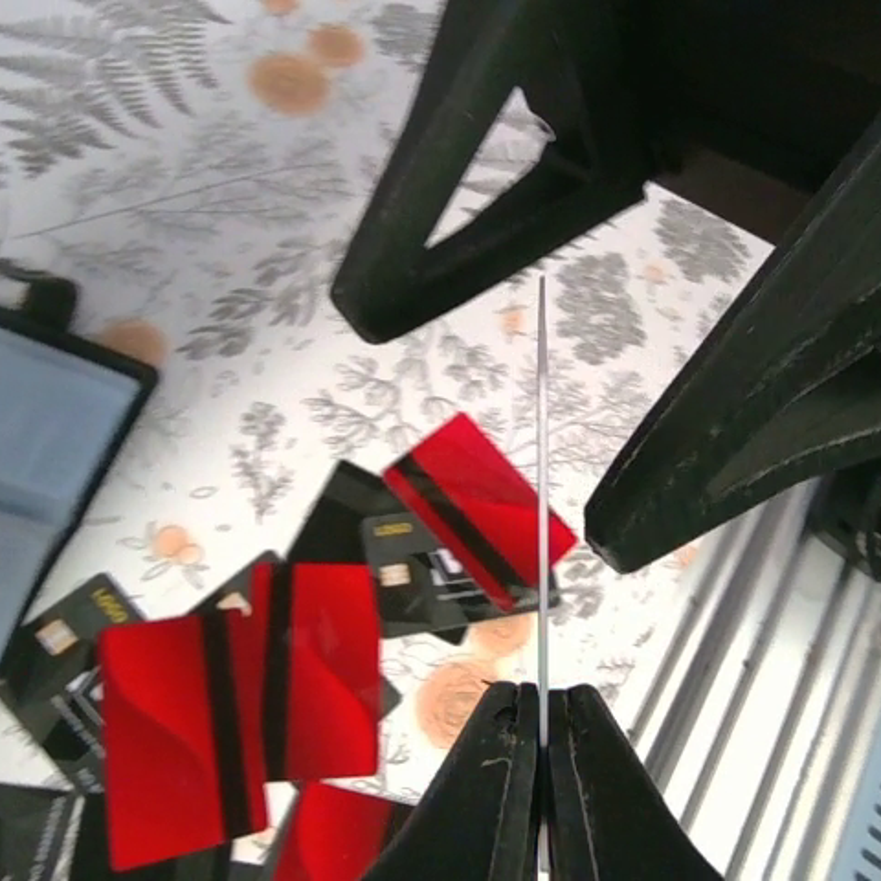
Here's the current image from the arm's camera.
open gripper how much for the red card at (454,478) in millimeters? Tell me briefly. About 50 millimeters.
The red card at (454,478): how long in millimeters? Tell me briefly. It's 82 millimeters long.
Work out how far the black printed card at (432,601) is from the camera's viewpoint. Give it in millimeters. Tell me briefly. 351 millimeters, roughly.
